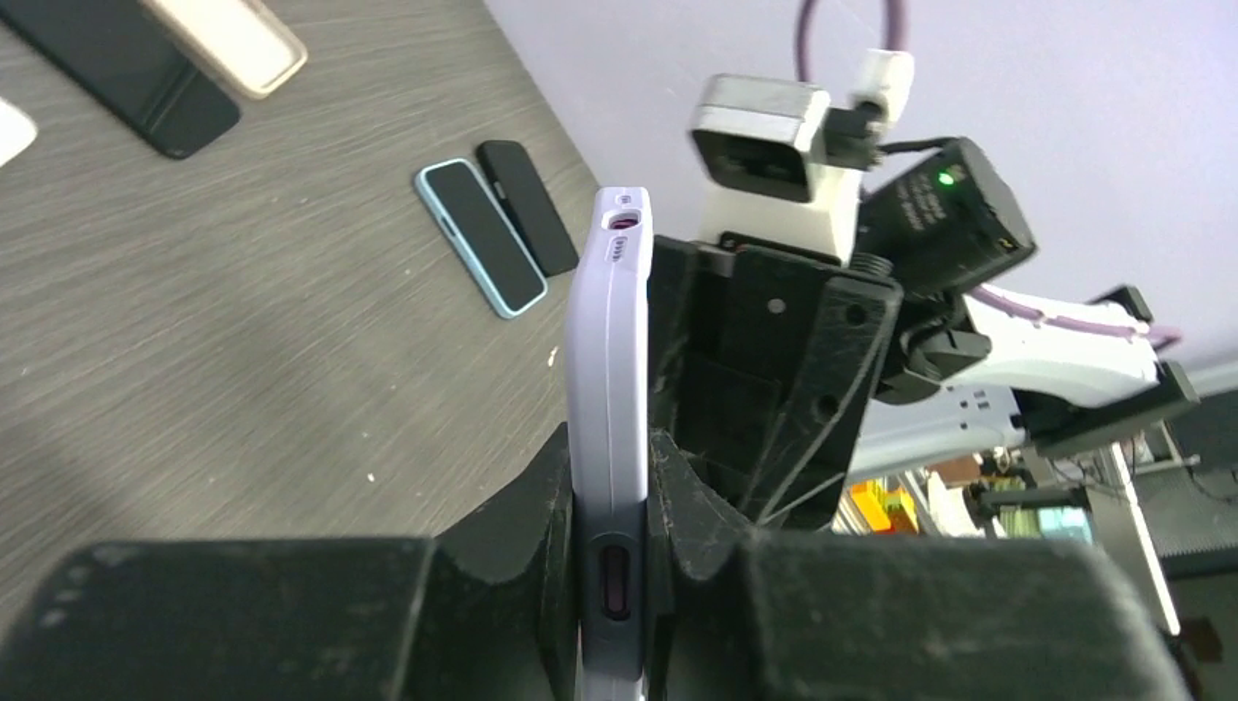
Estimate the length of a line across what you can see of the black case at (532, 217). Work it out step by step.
Actual size ≈ 15.1 cm
Opposite edges: (494, 140), (560, 272)
Apparent size = √((560 - 494)² + (272 - 140)²) = 148 px
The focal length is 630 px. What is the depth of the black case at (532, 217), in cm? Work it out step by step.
Distance = focal length × actual size / apparent size = 630 × 15.1 / 148 = 64.3 cm
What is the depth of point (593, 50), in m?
0.768
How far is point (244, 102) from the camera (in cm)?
44.4
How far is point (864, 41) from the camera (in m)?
0.675
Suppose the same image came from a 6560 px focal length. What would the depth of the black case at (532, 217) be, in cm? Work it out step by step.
Distance = focal length × actual size / apparent size = 6560 × 15.1 / 148 = 669.3 cm
